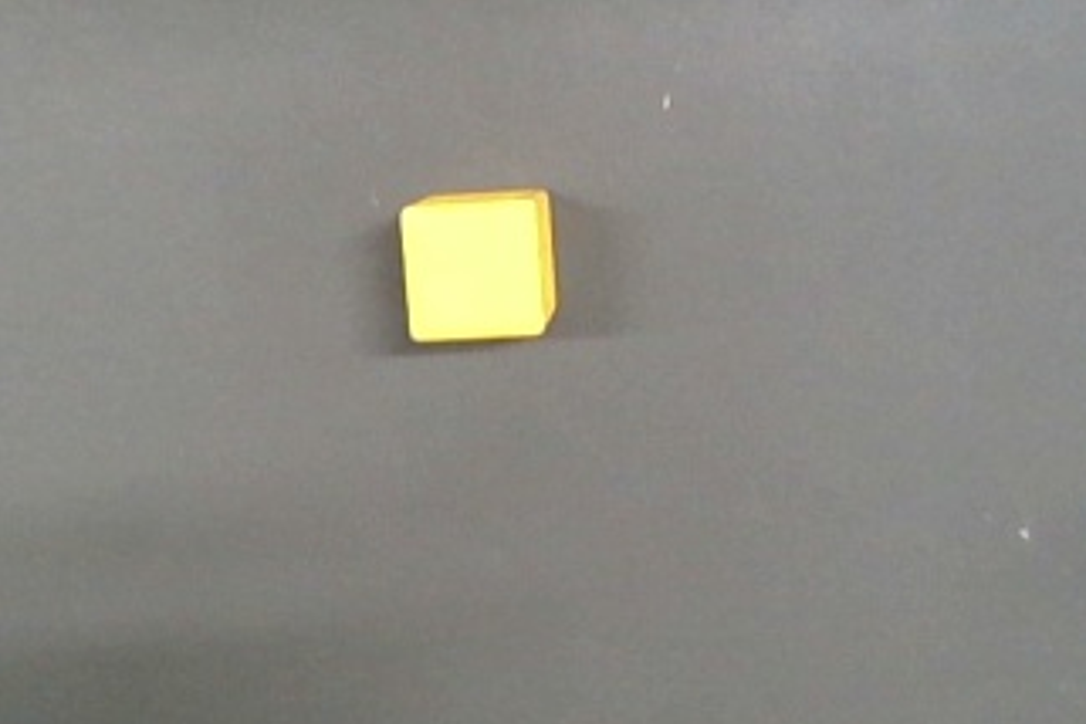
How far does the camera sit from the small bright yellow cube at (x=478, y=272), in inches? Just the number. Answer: 18.9
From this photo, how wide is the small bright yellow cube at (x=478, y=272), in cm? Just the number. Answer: 5.4
